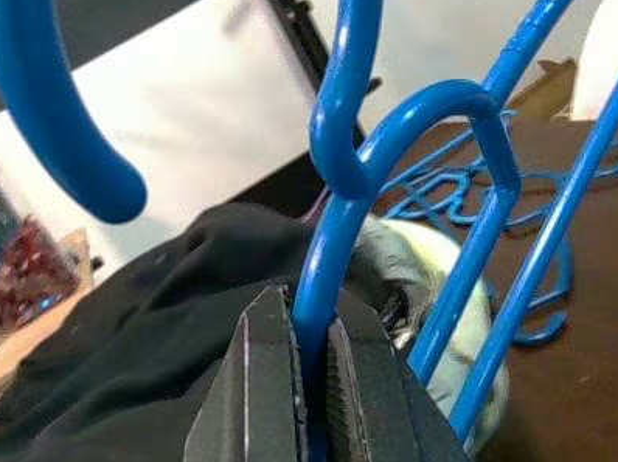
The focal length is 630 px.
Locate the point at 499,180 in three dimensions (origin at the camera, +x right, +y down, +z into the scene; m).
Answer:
(0.041, -0.011, 0.142)

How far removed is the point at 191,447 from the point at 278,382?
1.3 centimetres

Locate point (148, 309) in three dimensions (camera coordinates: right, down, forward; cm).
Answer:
(-8.2, 4.0, 31.4)

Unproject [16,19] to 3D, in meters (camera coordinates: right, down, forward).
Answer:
(-0.031, -0.023, 0.064)

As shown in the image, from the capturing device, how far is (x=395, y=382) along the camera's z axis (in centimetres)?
8.3

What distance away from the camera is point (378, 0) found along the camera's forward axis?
0.094m

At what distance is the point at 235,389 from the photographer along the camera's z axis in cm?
7.9

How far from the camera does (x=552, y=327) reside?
343 mm

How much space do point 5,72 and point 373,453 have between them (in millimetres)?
59

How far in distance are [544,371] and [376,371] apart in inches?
10.60

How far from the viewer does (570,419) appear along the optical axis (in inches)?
11.54

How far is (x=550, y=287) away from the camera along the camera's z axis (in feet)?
1.237

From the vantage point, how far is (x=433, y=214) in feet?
1.711

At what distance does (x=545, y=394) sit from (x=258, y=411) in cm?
27.0

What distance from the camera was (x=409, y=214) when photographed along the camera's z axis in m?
0.537

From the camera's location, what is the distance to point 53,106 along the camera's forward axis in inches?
2.73
